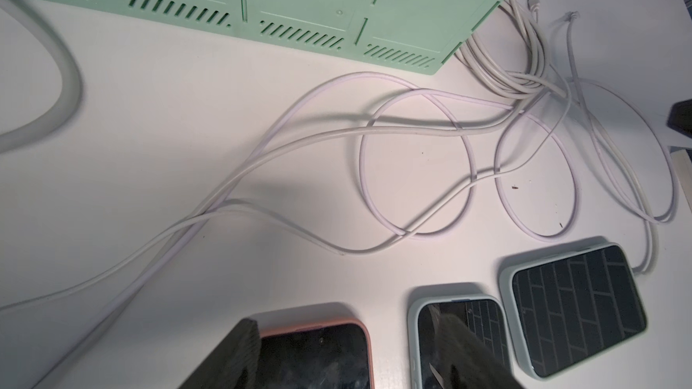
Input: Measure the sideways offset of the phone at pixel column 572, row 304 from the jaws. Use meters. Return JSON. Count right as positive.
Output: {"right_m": 0.184}
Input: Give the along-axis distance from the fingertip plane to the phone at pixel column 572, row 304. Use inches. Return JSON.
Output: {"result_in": 3.3}
